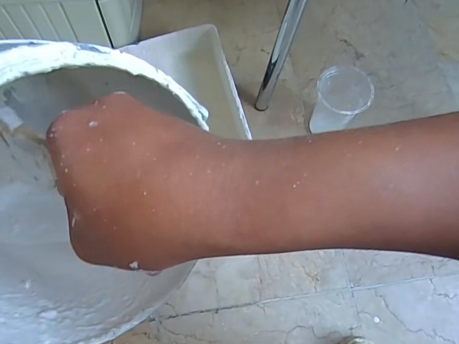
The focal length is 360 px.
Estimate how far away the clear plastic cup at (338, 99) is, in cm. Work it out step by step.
Endpoints: (340, 66), (340, 129)
Real size ~ 11.0 cm
Apparent size = 129 - 66 = 63 px
Distance from the camera = focal length * real size / apparent size = 360 * 11.0 / 63 = 62.9 cm
